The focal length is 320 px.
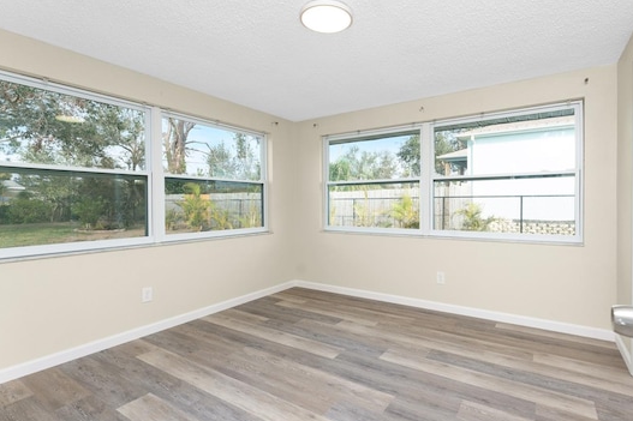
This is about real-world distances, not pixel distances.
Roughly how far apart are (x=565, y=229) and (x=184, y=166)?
3840mm

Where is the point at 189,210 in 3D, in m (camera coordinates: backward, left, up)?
(-3.59, 1.34, 0.00)

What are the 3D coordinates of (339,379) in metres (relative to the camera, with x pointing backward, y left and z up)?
(-2.24, -0.17, -1.16)

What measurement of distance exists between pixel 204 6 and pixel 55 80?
1.47 meters

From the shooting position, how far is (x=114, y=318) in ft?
9.59

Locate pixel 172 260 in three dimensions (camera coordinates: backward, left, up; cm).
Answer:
(-333, 140, -49)

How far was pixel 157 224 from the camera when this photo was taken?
328cm

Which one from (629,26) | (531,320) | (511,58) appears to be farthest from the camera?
(531,320)

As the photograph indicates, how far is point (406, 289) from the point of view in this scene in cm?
375

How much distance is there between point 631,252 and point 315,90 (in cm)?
302

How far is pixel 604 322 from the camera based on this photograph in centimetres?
267

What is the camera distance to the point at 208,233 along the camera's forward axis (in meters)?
3.76

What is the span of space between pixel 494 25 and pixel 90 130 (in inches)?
127

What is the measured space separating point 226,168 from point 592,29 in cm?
360

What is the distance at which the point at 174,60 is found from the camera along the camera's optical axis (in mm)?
2777

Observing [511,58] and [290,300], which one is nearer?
[511,58]

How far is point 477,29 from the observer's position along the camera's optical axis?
2.12 m

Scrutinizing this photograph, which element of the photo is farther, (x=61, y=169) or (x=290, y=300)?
(x=290, y=300)

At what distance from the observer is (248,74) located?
9.93ft

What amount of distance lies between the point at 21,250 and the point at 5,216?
0.26 meters

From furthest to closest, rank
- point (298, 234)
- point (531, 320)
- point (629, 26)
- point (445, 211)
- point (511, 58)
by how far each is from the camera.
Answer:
point (298, 234) → point (445, 211) → point (531, 320) → point (511, 58) → point (629, 26)

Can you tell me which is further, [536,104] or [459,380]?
[536,104]

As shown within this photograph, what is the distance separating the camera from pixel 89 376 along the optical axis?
2.42 m
